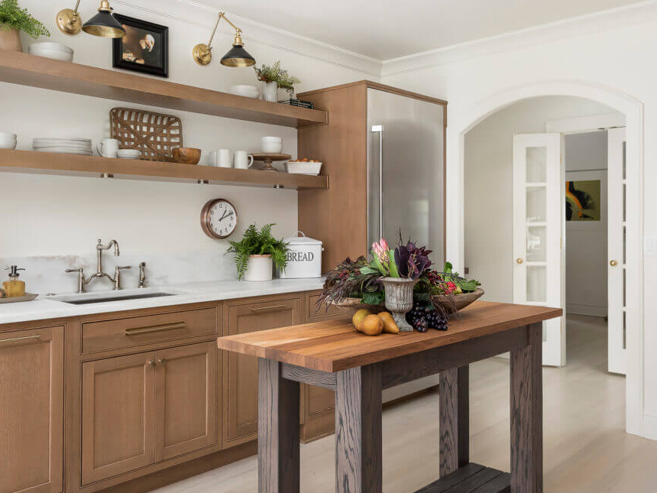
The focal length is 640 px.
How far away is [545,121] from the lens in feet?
20.1

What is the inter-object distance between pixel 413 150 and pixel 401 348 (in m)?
2.80

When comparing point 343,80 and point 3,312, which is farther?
point 343,80

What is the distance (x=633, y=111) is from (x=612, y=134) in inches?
68.1

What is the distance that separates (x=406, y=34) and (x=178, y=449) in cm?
313

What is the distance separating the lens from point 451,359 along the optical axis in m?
2.40

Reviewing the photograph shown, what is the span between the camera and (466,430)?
310 centimetres

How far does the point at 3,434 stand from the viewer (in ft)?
8.42

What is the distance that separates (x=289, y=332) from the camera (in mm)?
2328

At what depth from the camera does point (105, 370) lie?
290 cm

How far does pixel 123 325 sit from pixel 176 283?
95cm

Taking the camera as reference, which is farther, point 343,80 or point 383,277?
point 343,80

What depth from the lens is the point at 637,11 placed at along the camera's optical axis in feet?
12.8

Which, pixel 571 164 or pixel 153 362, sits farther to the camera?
pixel 571 164

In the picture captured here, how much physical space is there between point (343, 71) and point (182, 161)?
1.87 meters

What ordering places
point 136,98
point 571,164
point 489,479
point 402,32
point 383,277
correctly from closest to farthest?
1. point 383,277
2. point 489,479
3. point 136,98
4. point 402,32
5. point 571,164

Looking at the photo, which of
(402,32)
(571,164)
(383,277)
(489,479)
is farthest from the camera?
(571,164)

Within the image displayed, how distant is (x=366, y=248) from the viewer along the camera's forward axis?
431cm

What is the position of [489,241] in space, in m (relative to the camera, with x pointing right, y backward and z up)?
(1.61, -6.43, 0.05)

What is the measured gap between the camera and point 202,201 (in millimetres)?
4070

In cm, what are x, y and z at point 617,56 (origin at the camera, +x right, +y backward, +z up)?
(183, -406, 120)

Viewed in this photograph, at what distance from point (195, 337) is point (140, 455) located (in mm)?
613

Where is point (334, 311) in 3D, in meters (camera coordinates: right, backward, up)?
(0.04, -4.05, -0.41)
